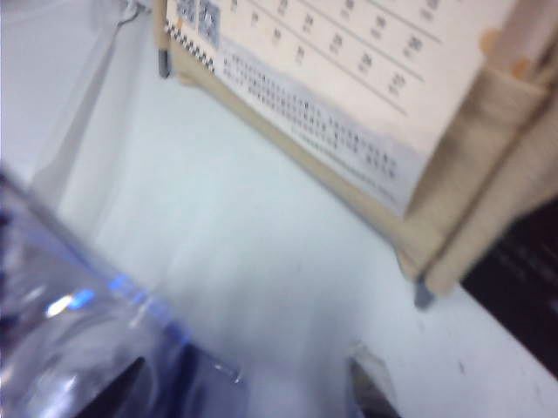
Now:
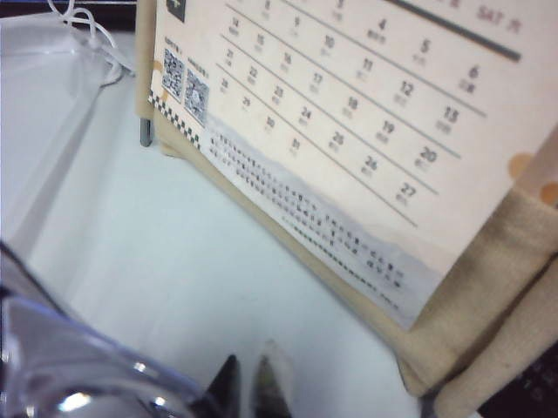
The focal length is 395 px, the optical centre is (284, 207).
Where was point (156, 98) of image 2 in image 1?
[172, 27]
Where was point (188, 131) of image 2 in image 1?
[203, 55]
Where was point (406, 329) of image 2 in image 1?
[401, 218]
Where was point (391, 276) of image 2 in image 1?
[386, 167]
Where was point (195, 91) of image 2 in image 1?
[208, 15]
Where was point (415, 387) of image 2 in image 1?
[410, 272]
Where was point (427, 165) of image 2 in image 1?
[414, 54]
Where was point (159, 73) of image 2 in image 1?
[174, 2]
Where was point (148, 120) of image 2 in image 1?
[165, 52]
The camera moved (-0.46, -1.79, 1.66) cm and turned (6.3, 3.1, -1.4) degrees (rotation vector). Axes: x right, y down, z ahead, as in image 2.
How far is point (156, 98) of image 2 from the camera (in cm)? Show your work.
Match in image 1: (172, 27)
Lens distortion: small
Without the rotation = (172, 27) rotated by (-6.3, -3.1, 1.4) degrees = (158, 72)
Disparity in y = 72 - 98 = -26 px
Pixels from centre = 72 - 207 = -135 px
Depth = (focal length * move down - pixels from centre * move ahead) / disparity = (395 * (-1.79) - (-135) * 1.66) / (-26) = (-707.05 - (-224.1)) / (-26) = -482.95 / (-26) = 18.6 cm
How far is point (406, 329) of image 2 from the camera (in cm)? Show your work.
Match in image 1: (401, 218)
Lens distortion: small
Without the rotation = (401, 218) rotated by (-6.3, -3.1, 1.4) degrees = (378, 264)
Disparity in y = 264 - 329 = -65 px
Pixels from centre = 264 - 207 = 57 px
Depth = (focal length * move down - pixels from centre * move ahead) / disparity = (395 * (-1.79) - 57 * 1.66) / (-65) = (-707.05 - 94.62) / (-65) = -801.67 / (-65) = 12.3 cm
